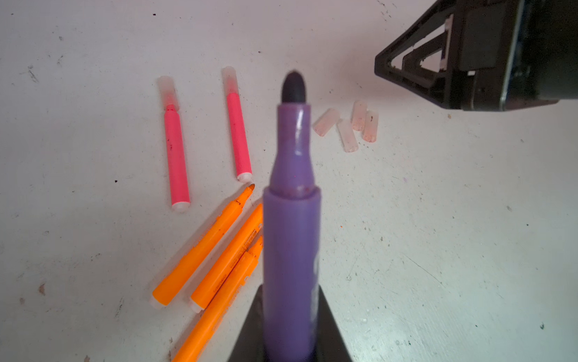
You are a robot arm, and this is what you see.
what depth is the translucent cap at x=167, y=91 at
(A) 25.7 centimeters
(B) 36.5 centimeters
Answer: (A) 25.7 centimeters
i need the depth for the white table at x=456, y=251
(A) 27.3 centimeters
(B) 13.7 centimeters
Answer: (A) 27.3 centimeters
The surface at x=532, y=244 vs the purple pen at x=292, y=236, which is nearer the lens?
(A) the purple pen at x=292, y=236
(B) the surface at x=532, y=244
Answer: (A) the purple pen at x=292, y=236
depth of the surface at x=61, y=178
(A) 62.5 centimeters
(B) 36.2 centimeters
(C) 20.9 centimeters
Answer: (C) 20.9 centimeters
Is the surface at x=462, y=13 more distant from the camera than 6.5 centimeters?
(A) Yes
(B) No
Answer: (A) Yes
